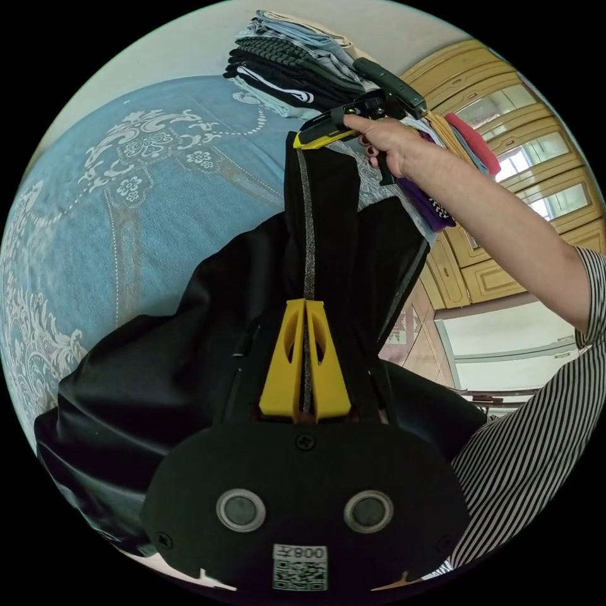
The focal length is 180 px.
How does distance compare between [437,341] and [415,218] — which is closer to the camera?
[415,218]

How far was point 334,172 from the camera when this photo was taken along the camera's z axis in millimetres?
326

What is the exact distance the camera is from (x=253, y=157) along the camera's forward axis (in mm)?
256

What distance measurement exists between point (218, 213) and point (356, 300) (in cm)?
25.0

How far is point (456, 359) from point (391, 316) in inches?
93.99

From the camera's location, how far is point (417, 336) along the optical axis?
1.493 m

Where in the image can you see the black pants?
(190, 353)

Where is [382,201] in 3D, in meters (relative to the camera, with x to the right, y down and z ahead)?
(0.212, -0.295, 0.406)

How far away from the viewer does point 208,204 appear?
0.208 m

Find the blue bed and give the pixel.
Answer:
(126, 209)

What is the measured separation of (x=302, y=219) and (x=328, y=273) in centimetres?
8.8

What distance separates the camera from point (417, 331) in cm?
149.8

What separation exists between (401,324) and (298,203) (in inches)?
55.33

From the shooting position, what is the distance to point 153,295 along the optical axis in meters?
0.163

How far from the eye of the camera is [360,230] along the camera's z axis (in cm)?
33.0

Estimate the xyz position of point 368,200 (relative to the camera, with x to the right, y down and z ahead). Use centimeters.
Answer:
(16.1, -27.5, 38.5)

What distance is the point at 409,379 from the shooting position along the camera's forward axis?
27.5cm

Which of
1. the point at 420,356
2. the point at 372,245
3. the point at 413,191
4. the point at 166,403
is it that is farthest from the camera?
the point at 420,356

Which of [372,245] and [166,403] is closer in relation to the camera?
[166,403]
